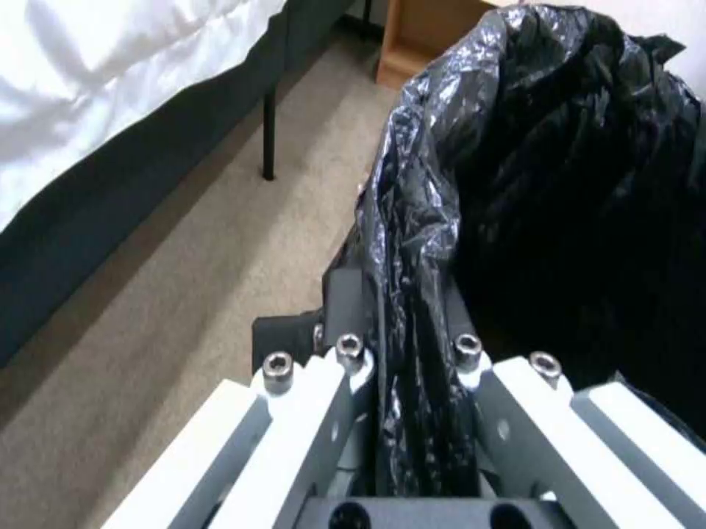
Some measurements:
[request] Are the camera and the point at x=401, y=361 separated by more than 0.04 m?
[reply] Yep
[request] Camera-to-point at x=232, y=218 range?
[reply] 0.722 m
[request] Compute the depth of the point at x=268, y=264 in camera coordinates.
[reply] 0.673 m
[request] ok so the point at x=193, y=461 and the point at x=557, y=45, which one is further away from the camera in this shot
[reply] The point at x=557, y=45
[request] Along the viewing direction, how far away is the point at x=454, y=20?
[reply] 1.350 m
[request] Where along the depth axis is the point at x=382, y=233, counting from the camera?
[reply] 0.110 m
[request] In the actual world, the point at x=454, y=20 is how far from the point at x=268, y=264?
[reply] 1.109 m
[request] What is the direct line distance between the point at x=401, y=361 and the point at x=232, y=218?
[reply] 0.679 m
